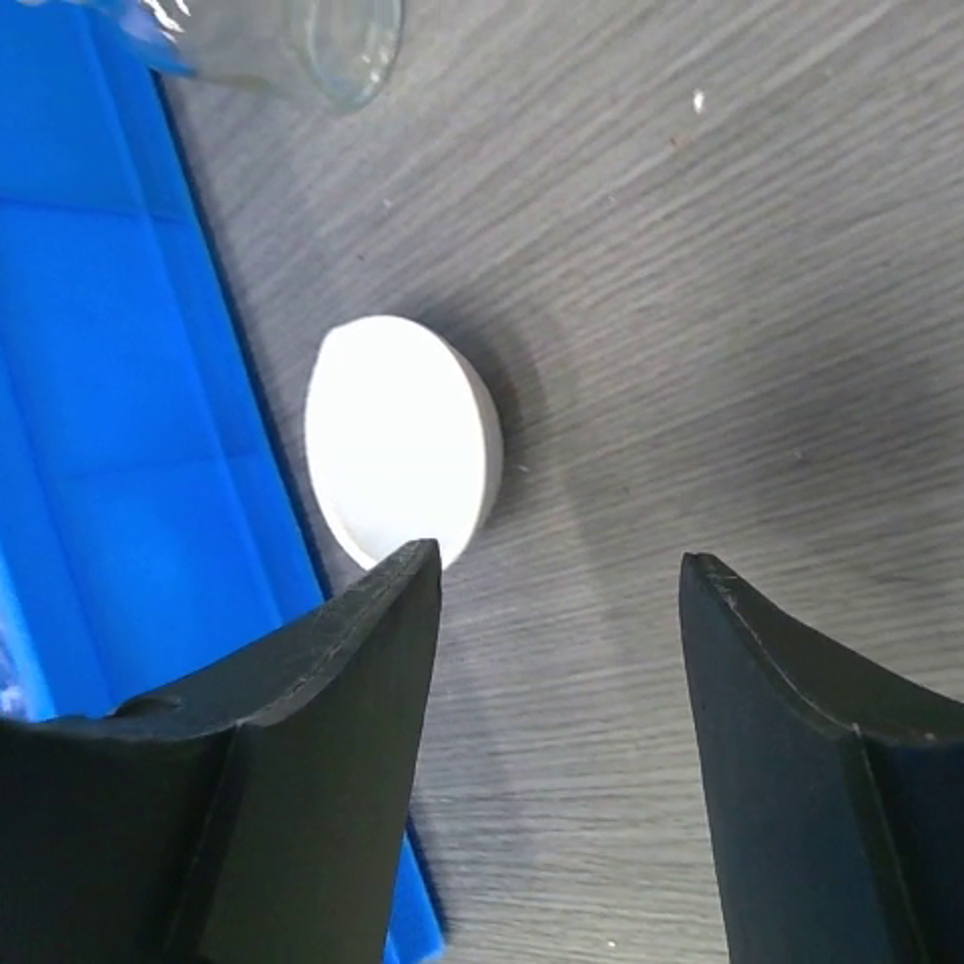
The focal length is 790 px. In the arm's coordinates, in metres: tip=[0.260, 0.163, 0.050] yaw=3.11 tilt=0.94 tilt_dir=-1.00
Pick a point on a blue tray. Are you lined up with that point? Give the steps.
Blue tray: pixel (137, 547)
Going straight down, the gripper lands at: (657, 543)
Offset right in the image ~ -0.129 m
Offset up in the image ~ -0.010 m
Image right, in the arm's axes = (cos(yaw), sin(yaw)) = (cos(3.11), sin(3.11)) = (-1.000, 0.032)
Image up, in the arm's axes = (-sin(yaw), cos(yaw)) = (-0.032, -1.000)
Move = offset right * image right + offset up * image up = -0.129 * (-1.000, 0.032) + (-0.010) * (-0.032, -1.000) = (0.129, 0.006) m
New position = tip + move = (0.260, 0.163) + (0.129, 0.006) = (0.389, 0.169) m
Distance to move = sqrt(0.129**2 + 0.006**2) = 0.129 m
Lined up (within 0.02 m)? 0.129 >= 0.02, so no
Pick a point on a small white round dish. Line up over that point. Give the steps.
Small white round dish: pixel (400, 412)
Going straight down, the gripper lands at: (657, 543)
Offset right in the image ~ -0.070 m
Offset up in the image ~ 0.027 m
Image right, in the arm's axes = (cos(yaw), sin(yaw)) = (cos(3.11), sin(3.11)) = (-1.000, 0.032)
Image up, in the arm's axes = (-sin(yaw), cos(yaw)) = (-0.032, -1.000)
Move = offset right * image right + offset up * image up = -0.070 * (-1.000, 0.032) + 0.027 * (-0.032, -1.000) = (0.069, -0.029) m
New position = tip + move = (0.260, 0.163) + (0.069, -0.029) = (0.329, 0.134) m
Distance to move = sqrt(0.069**2 + (-0.029)**2) = 0.075 m
Lined up before moving (within 0.02 m)? 0.075 >= 0.02, so no
